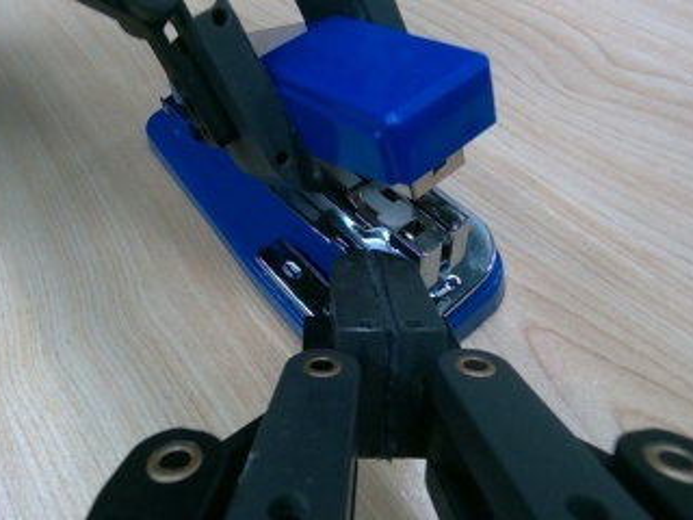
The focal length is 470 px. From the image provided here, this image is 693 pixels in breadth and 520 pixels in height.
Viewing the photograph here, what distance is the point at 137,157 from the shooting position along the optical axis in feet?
0.577

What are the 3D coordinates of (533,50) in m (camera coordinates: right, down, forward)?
(0.078, -0.087, 0.198)

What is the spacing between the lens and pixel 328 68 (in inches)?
3.28

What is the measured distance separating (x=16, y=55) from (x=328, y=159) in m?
0.225

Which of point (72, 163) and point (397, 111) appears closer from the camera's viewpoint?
point (397, 111)

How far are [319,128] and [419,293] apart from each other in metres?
0.033

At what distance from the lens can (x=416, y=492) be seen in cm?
10.5

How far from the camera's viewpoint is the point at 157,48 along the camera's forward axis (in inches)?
3.45

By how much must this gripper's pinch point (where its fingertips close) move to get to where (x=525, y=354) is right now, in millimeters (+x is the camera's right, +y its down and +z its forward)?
(42, 18, 11)

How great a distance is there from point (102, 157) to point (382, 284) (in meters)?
0.144

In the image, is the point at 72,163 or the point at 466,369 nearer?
the point at 466,369

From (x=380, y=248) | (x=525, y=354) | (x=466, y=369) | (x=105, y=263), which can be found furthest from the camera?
(x=105, y=263)

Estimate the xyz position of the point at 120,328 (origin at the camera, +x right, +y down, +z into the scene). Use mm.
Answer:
(-66, 20, 135)

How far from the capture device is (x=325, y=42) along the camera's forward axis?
9.1 cm

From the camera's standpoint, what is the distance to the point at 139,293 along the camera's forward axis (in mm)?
141

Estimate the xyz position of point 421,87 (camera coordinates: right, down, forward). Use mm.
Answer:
(11, -26, 71)

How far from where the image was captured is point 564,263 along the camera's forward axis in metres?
0.139

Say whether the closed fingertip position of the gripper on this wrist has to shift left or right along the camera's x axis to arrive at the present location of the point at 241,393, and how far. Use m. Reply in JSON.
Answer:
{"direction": "left", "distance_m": 0.032}

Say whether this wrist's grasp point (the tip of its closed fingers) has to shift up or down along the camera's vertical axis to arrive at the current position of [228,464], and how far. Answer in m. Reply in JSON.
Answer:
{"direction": "down", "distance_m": 0.017}

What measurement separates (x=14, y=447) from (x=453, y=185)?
0.147 m

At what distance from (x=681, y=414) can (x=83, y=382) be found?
15.1 cm

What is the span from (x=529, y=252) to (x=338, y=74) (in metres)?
0.088

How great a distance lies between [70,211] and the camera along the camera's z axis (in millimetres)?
162

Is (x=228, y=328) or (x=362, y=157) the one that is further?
(x=228, y=328)

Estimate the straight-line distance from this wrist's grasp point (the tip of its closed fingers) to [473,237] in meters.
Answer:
0.029

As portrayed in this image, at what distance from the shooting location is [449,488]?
64 millimetres

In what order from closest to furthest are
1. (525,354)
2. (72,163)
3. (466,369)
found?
(466,369) < (525,354) < (72,163)
